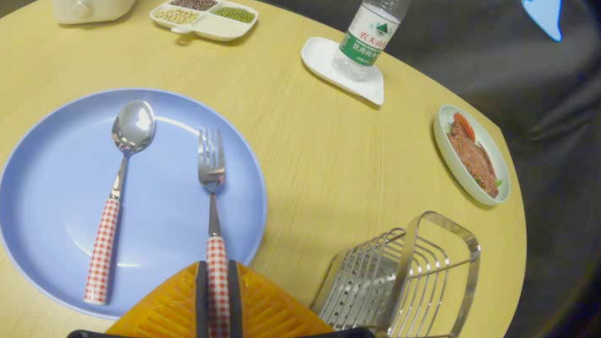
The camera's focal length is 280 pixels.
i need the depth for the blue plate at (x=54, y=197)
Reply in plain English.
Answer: The depth is 15.5 cm.
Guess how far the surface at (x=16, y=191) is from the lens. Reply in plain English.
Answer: It's about 13.1 cm away.
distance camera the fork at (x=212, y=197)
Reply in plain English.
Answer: Depth: 20.5 cm.
